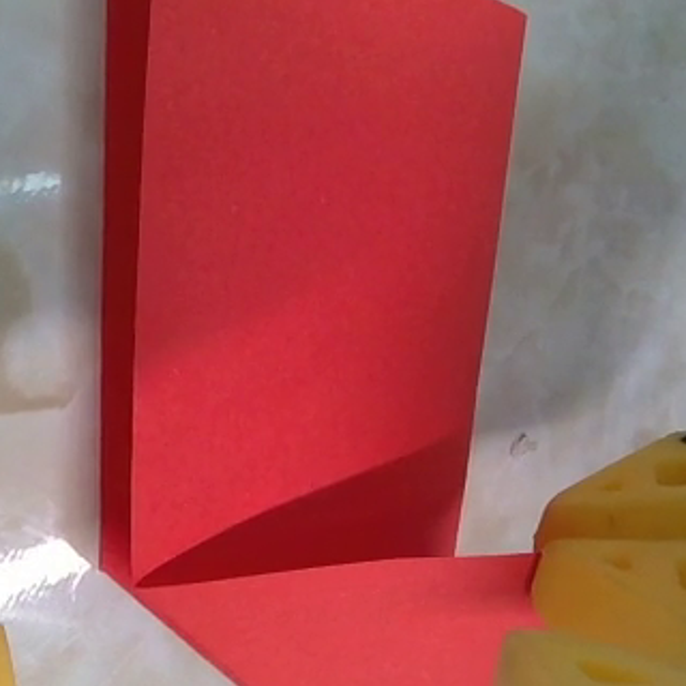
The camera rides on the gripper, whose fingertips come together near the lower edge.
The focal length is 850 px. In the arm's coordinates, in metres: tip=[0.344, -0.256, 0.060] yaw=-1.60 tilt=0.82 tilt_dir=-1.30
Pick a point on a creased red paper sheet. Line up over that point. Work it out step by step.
Creased red paper sheet: pixel (311, 93)
Going straight down, the gripper lands at: (39, 541)
Offset right in the image: about 0.051 m
Offset up in the image: about 0.066 m
Image right, in the arm's axes = (cos(yaw), sin(yaw)) = (cos(-1.60), sin(-1.60)) = (-0.029, -1.000)
Image up, in the arm's axes = (-sin(yaw), cos(yaw)) = (1.000, -0.029)
Move = offset right * image right + offset up * image up = 0.051 * (-0.029, -1.000) + 0.066 * (1.000, -0.029) = (0.065, -0.053) m
Target = tip + move = (0.344, -0.256) + (0.065, -0.053) = (0.409, -0.309) m
Length of the move = sqrt(0.065^2 + (-0.053)^2) = 0.084 m
Lined up before moving (within 0.02 m)? 0.084 >= 0.02, so no
